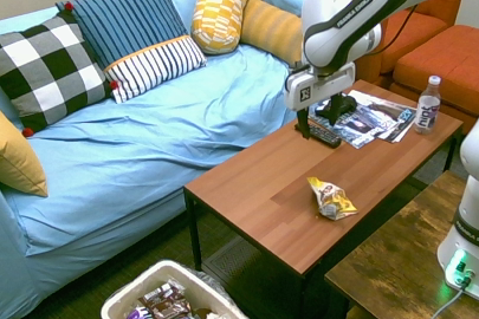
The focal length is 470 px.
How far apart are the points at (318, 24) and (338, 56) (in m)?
0.071
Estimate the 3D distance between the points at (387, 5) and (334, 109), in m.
0.408
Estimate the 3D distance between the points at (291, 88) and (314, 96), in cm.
7.1
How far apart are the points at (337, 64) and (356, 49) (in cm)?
5.4
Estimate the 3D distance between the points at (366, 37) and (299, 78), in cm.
17.6
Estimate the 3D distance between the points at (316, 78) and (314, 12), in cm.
15.4
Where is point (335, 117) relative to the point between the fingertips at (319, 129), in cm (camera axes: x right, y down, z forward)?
3.8, -2.9, 0.3
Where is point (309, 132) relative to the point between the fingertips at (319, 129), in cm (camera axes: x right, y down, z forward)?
-2.9, 0.9, -3.8
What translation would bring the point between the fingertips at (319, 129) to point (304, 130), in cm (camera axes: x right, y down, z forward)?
-4.0, 0.3, -3.6
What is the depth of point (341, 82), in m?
1.117
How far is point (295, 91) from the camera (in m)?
1.029
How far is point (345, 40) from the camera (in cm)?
85.0
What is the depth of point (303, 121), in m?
1.110
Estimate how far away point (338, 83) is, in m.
1.113
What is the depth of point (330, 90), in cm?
110.4
